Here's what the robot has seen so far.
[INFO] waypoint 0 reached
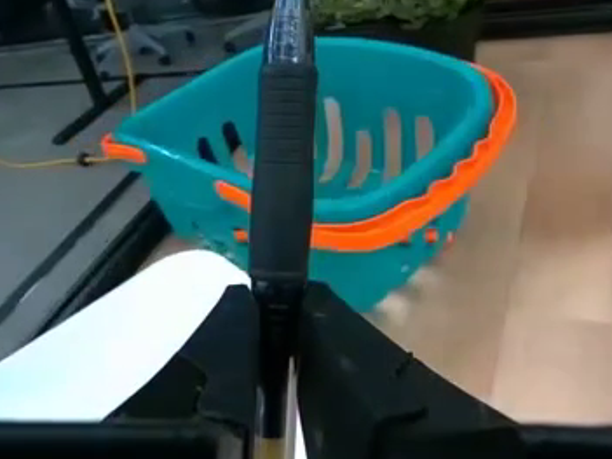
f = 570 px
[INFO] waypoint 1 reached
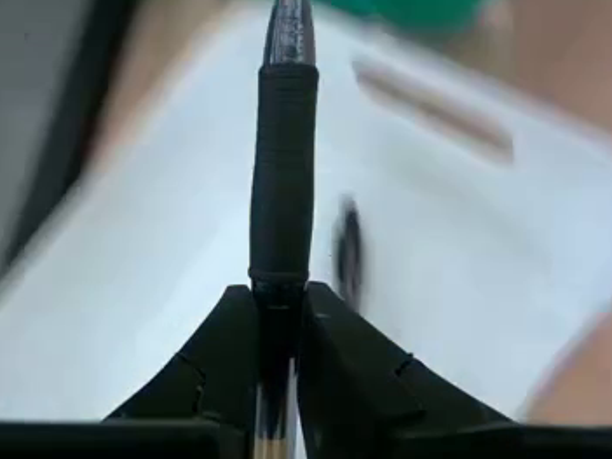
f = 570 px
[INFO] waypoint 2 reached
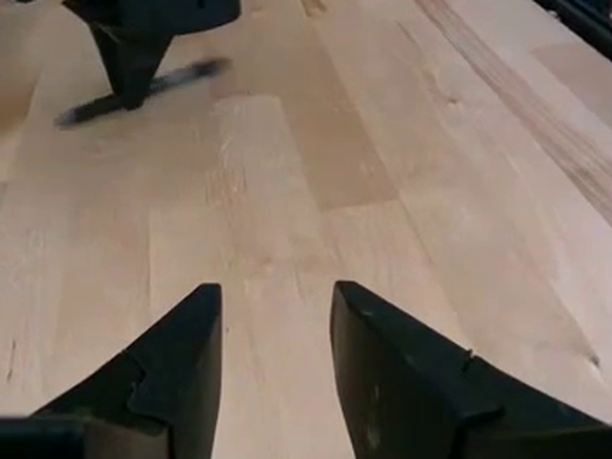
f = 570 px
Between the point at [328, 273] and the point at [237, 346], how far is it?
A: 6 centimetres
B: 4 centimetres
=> A
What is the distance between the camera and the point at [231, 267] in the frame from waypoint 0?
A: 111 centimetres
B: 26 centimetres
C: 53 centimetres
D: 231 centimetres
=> B
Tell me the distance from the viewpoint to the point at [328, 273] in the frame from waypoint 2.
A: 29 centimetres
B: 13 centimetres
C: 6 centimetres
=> A
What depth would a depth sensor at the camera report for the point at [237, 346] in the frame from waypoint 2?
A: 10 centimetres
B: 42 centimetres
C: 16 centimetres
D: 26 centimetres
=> D
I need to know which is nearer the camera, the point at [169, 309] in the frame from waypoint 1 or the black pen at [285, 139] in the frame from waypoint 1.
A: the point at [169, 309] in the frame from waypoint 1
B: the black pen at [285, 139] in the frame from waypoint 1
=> B
